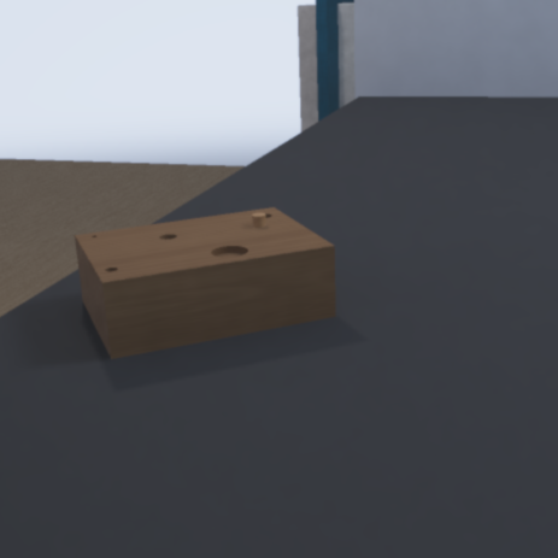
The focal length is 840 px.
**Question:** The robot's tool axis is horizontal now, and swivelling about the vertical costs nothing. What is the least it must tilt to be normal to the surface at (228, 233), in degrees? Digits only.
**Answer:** 90

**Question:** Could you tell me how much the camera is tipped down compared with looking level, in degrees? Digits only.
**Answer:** 20

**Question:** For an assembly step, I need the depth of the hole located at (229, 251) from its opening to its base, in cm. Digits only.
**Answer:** 0.7

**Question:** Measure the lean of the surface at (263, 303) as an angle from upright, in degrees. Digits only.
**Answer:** 0

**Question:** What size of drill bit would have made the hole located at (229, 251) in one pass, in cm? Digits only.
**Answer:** 3.2

